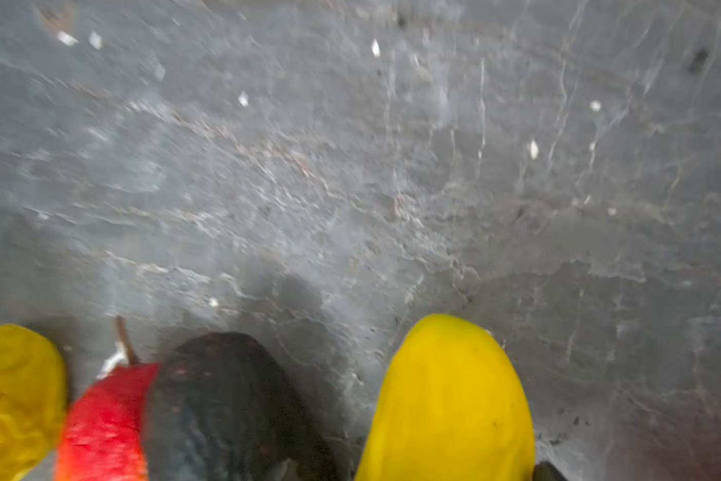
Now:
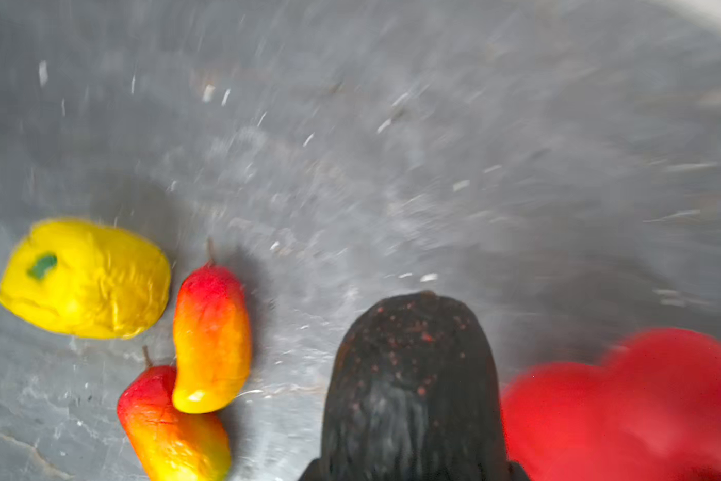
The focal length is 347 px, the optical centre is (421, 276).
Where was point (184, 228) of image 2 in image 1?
[72, 287]
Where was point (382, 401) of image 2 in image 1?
moved
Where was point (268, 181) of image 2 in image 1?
[188, 190]
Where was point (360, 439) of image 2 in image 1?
moved
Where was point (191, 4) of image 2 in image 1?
out of view
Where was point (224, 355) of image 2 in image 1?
out of view
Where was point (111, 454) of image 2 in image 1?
out of view
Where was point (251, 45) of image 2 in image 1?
out of view
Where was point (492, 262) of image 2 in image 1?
[600, 296]
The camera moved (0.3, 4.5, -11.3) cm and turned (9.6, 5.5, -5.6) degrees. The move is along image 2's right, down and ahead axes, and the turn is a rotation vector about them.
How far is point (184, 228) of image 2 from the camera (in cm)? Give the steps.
Same point in image 1: (72, 287)
Lens distortion: small
With the camera's turn undone = (72, 287) rotated by (-9.6, -5.5, 5.6) degrees = (-10, 310)
Parallax in x = -10 - 184 = -194 px
Pixels from centre = -10 - 421 = -431 px
Depth = (focal length × move right - pixels from centre × move ahead) / parallax = (347 × 0.3 - (-431) × (-11.3)) / (-194) = (104.1 - 4870.3) / (-194) = -4766.2 / (-194) = 24.6 cm
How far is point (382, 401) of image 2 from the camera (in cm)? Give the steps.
Same point in image 1: it moved, so can't triangulate
Depth by eye ≈ 6.8 cm
